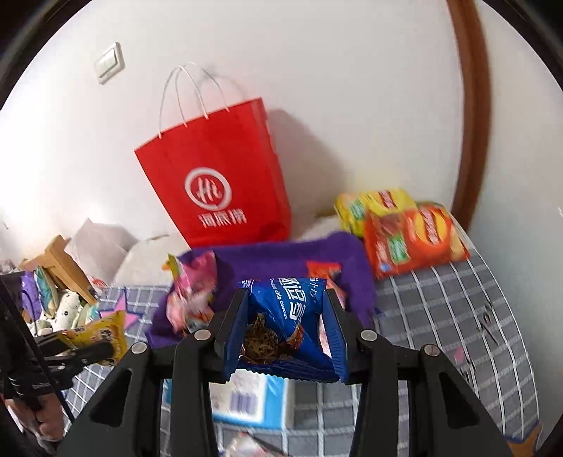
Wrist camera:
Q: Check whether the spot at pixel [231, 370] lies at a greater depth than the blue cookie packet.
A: No
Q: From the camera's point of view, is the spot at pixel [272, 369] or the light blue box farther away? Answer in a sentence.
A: Of the light blue box and the spot at pixel [272, 369], the one sitting further away is the light blue box.
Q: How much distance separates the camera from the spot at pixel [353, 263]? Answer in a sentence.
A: The range from the camera to the spot at pixel [353, 263] is 12.6 inches.
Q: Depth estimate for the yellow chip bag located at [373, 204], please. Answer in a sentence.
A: In this image, the depth of the yellow chip bag located at [373, 204] is roughly 15.2 inches.
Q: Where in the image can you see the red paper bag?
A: [218, 176]
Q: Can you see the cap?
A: No
